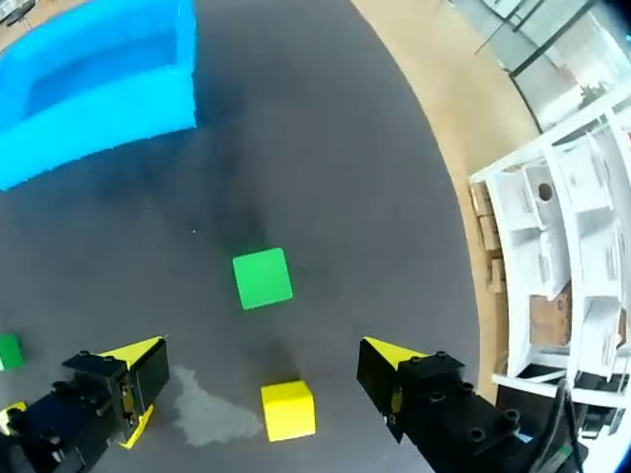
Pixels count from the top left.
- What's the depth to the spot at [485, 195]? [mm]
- 1188 mm
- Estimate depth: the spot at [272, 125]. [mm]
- 197 mm
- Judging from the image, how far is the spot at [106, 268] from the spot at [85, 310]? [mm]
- 38 mm
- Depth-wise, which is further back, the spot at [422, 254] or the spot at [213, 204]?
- The spot at [422, 254]
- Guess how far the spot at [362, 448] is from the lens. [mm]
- 161 mm
